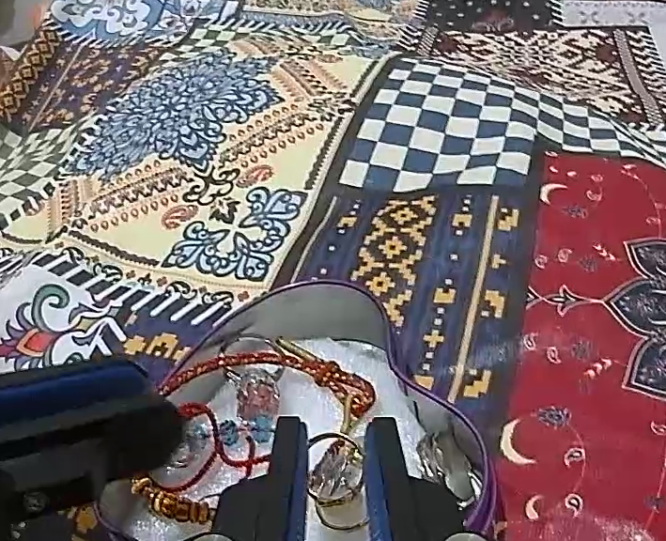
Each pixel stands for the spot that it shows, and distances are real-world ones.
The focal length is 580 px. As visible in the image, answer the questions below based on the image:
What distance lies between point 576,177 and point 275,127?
14.8 cm

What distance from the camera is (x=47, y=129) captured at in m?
0.458

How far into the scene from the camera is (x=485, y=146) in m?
0.262

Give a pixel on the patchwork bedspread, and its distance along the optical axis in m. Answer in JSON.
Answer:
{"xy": [438, 162], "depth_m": 0.263}

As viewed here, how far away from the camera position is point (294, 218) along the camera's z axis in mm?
256

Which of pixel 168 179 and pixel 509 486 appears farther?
pixel 168 179

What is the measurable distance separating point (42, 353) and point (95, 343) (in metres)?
0.026

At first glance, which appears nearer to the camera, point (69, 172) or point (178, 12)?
point (69, 172)

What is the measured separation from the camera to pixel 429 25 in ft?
1.778

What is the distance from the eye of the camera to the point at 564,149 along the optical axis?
25.9 cm

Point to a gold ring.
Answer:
(333,472)

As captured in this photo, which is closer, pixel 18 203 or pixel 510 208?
pixel 510 208

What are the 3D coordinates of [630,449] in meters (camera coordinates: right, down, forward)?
(0.085, 0.050, 0.144)

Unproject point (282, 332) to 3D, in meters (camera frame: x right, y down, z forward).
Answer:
(-0.016, 0.019, 0.177)

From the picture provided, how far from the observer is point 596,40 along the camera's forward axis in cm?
47.1

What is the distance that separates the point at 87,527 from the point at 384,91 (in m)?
0.250

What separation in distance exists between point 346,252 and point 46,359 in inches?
5.24

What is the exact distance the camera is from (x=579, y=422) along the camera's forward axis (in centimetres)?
15.6

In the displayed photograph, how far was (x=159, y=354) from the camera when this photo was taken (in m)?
0.217

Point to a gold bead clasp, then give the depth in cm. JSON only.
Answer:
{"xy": [170, 503], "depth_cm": 13.9}
